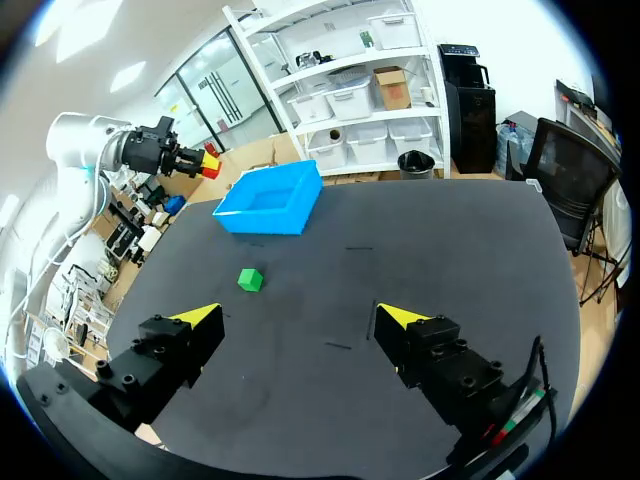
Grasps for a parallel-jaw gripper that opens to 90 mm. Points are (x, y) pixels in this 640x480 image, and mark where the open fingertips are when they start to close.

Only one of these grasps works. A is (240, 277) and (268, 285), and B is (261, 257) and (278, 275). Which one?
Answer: A

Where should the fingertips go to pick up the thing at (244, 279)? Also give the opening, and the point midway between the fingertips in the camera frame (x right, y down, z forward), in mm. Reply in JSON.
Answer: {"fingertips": [[238, 297], [255, 266]], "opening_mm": 69, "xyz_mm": [-112, 89, 375]}

